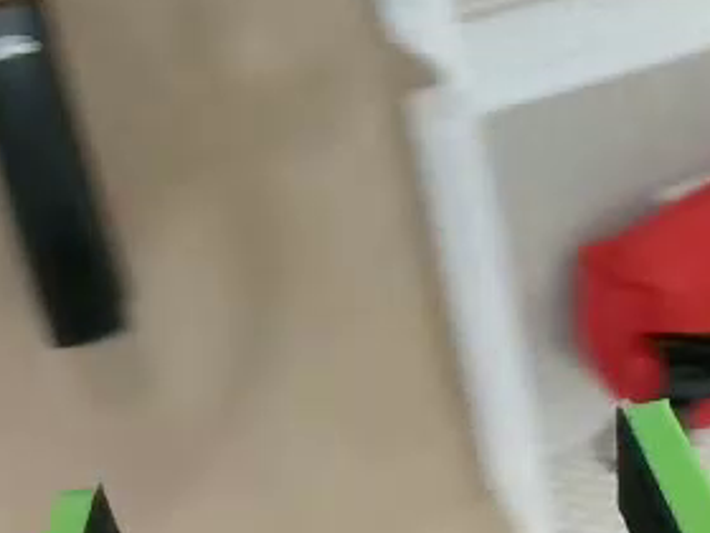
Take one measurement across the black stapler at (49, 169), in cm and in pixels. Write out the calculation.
Real size ≈ 3.0 cm
Opposite edges: (0, 183), (90, 158)
Apparent size = √((90 − 0)² + (183 − 158)²) = 93 px
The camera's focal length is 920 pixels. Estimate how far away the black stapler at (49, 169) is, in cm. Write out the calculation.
Distance = focal length × real size / apparent size = 920 × 3.0 / 93 = 29.7 cm
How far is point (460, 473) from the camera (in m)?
0.413
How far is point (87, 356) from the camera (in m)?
0.346
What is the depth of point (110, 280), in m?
0.292
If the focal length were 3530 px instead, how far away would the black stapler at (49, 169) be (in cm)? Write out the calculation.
Distance = focal length × real size / apparent size = 3530 × 3.0 / 93 = 113.9 cm
